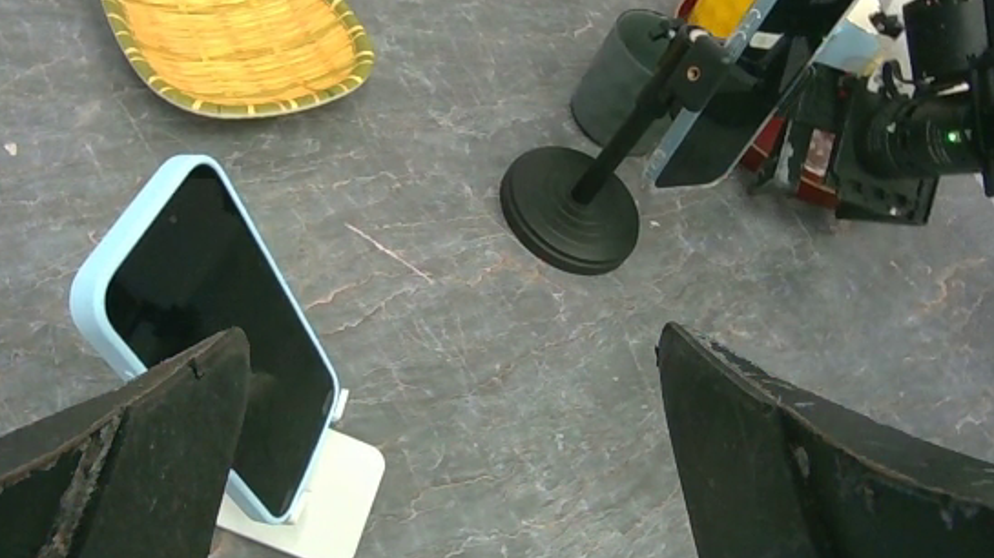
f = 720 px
1. As the camera sees it, are both 'the gripper isn't right of the phone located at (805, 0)' and 'the phone isn't left of the gripper' true?
yes
2. Left or right: which direction should I push the phone to close its gap with the photo's centre line?
left
